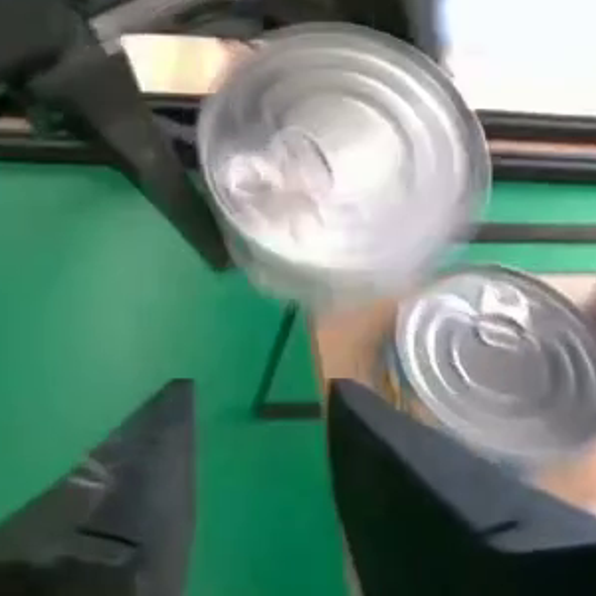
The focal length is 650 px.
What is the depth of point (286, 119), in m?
0.207
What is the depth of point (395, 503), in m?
0.079
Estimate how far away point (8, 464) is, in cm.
40.1
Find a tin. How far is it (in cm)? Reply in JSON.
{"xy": [341, 137], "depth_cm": 20.5}
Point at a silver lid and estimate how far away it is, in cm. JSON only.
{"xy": [507, 365], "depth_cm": 24.3}
